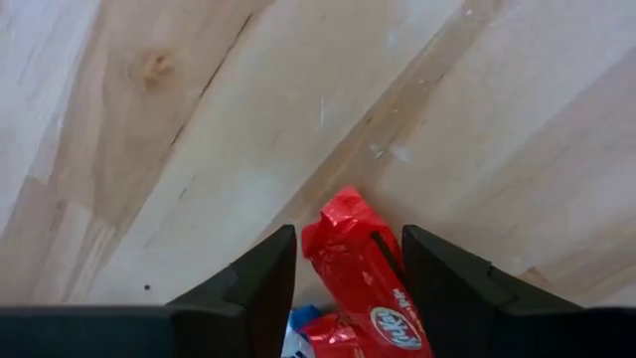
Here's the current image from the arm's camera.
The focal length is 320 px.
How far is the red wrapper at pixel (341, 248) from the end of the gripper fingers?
roughly 0.5 centimetres
